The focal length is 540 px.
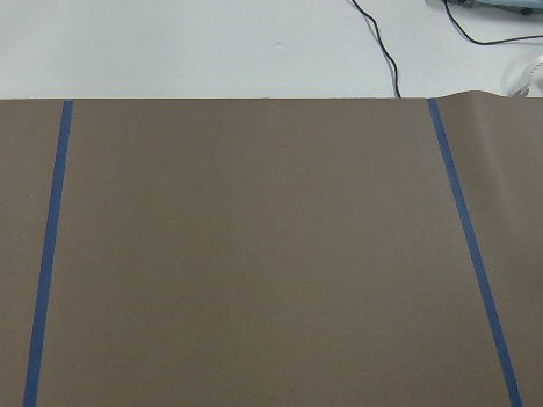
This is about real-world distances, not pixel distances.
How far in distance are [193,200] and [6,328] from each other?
196 millimetres

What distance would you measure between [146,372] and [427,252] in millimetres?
281

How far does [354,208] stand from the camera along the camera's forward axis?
0.538 meters

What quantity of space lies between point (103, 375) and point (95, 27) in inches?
20.96

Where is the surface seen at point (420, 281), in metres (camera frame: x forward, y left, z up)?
(0.502, -0.141, -0.073)

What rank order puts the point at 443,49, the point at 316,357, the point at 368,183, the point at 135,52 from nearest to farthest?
the point at 316,357, the point at 368,183, the point at 135,52, the point at 443,49

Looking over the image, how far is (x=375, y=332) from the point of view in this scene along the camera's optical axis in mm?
473

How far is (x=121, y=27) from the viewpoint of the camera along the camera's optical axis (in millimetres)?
788

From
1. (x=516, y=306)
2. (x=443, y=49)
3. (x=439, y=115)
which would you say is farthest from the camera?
(x=443, y=49)

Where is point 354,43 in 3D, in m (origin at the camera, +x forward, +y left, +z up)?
(0.813, -0.124, 0.238)

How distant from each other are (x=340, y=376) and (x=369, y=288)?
0.087m

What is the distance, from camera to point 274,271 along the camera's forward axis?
1.625 feet

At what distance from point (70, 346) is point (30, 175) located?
17.8cm

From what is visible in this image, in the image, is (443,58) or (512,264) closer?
(512,264)

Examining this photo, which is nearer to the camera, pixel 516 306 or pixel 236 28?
pixel 516 306

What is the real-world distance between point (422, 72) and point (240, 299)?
48.8 centimetres

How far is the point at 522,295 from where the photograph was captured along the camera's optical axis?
0.502 metres

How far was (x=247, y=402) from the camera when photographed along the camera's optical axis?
43.4cm

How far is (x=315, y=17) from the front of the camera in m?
0.834

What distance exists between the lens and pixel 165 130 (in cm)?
56.9

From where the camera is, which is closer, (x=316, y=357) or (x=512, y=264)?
(x=316, y=357)

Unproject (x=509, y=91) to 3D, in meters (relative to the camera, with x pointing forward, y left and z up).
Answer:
(0.789, -0.349, 0.165)

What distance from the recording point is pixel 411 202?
54.7 centimetres
